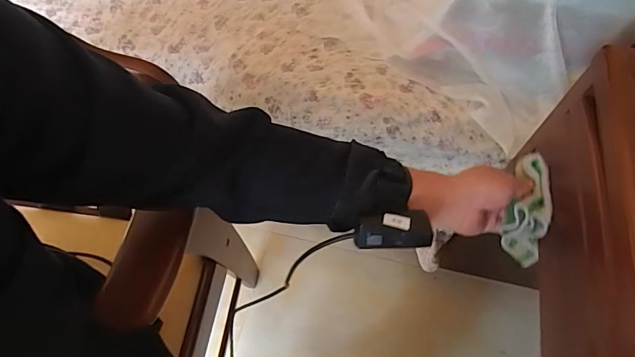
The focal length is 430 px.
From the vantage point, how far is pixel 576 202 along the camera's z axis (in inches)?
18.99

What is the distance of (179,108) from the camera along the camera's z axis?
314 millimetres

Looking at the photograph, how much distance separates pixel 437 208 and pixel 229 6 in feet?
1.856

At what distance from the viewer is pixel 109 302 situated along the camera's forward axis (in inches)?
15.91

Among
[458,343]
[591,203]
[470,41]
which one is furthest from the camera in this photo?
[458,343]

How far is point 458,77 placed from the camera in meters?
0.677

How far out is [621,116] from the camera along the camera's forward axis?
16.59 inches

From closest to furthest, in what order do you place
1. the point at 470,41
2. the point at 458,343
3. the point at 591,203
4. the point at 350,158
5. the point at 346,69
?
the point at 350,158 → the point at 591,203 → the point at 470,41 → the point at 346,69 → the point at 458,343

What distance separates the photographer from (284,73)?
2.300 feet

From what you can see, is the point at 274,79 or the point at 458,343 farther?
the point at 458,343

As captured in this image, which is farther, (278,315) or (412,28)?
(278,315)

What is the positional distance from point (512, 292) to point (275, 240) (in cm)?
60.0

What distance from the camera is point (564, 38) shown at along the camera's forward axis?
1.879 feet

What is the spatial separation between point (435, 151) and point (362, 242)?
13.41 inches

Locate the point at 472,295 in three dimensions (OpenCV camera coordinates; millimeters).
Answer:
(365, 273, 1028)

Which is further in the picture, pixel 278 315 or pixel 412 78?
pixel 278 315

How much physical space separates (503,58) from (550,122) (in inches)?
6.76

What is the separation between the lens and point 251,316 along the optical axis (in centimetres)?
102.0

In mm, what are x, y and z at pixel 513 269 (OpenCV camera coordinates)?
(465, 213, 1027)

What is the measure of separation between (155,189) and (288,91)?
0.445 meters

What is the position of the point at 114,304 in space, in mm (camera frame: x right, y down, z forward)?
(-186, 114, 405)

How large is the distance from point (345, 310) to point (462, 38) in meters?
0.701

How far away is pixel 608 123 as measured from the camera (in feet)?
1.424
